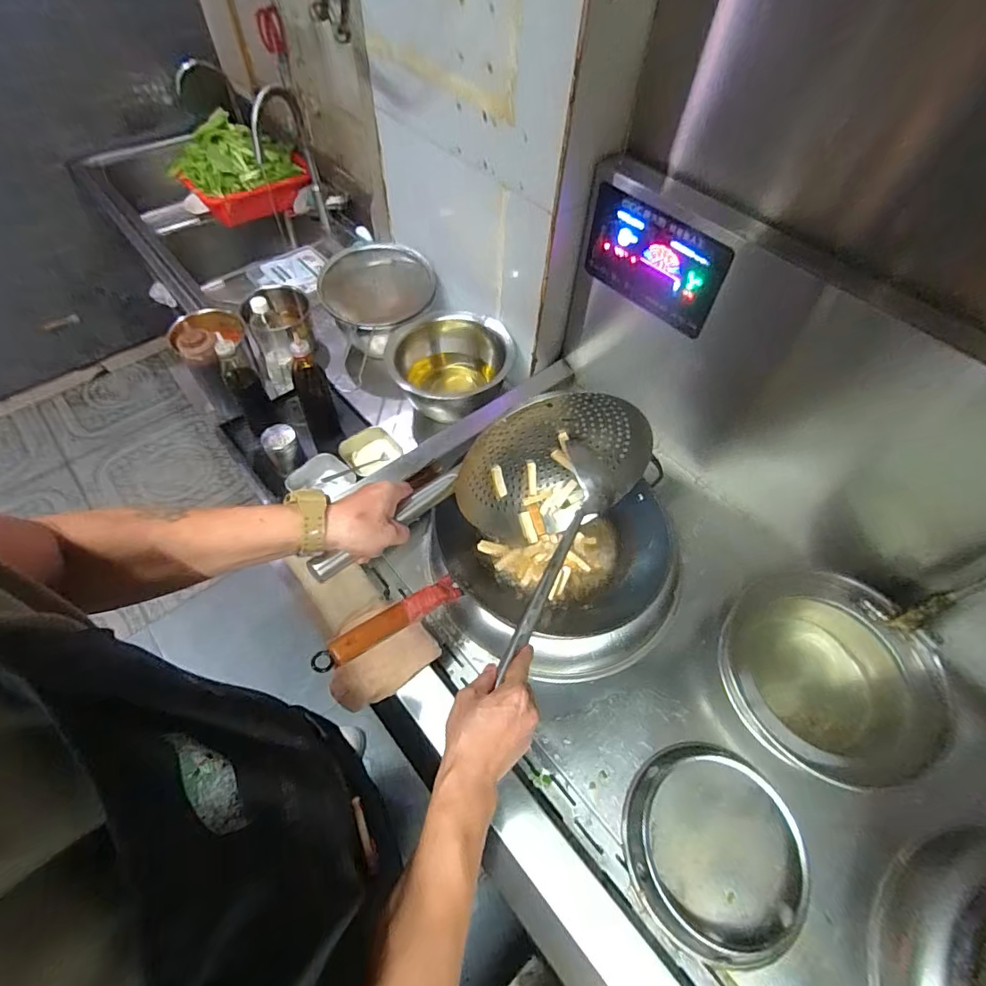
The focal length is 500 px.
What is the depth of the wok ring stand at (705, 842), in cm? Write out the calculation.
Edges: (716, 745), (716, 966)
Real span ≈ 29.4 cm
Span in pixels = 966 − 745 = 221 px
Distance = focal length × real span / span in pixels = 500 × 29.4 / 221 = 66.5 cm
